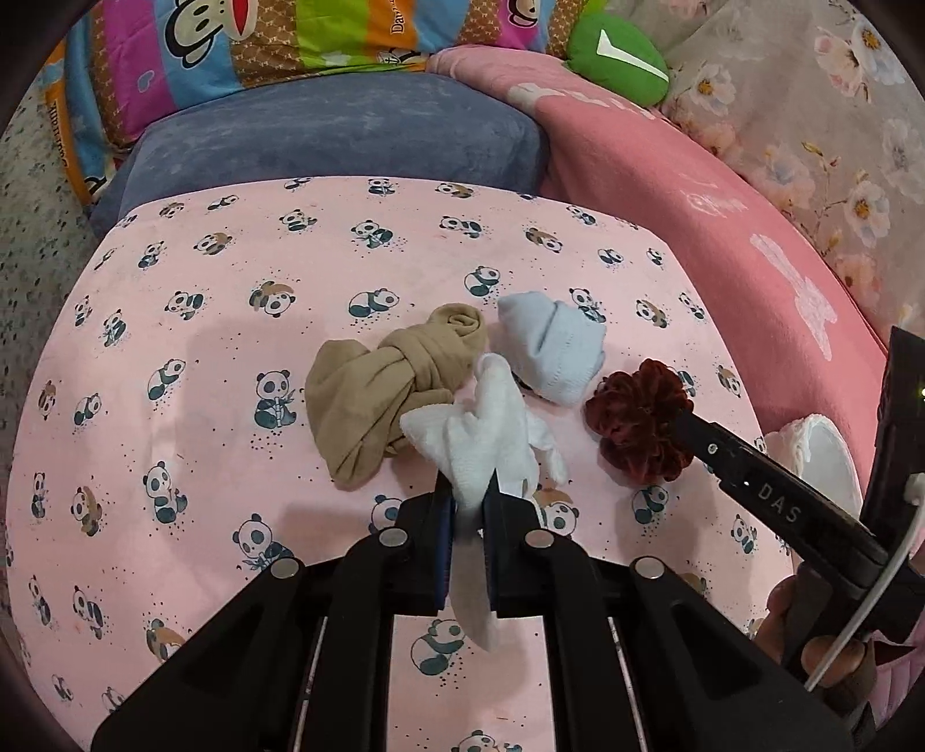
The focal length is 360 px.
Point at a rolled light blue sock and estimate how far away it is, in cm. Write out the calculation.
Position in the image: (554, 346)
Edge pixels: (499, 326), (600, 370)
Size in the image = √((600 − 499)² + (370 − 326)²) = 110 px
Physical size ≈ 6.1 cm
Distance from the camera = focal length × physical size ÷ size in the image = 360 × 6.1 ÷ 110 = 20.0 cm
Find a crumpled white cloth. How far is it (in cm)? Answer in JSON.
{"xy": [485, 434], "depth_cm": 10.1}
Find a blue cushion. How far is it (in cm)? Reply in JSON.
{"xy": [335, 138], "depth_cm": 36.0}
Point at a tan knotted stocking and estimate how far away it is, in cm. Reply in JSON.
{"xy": [381, 387], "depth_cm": 14.8}
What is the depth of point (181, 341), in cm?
17.4
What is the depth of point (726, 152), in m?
0.698
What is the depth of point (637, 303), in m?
0.281
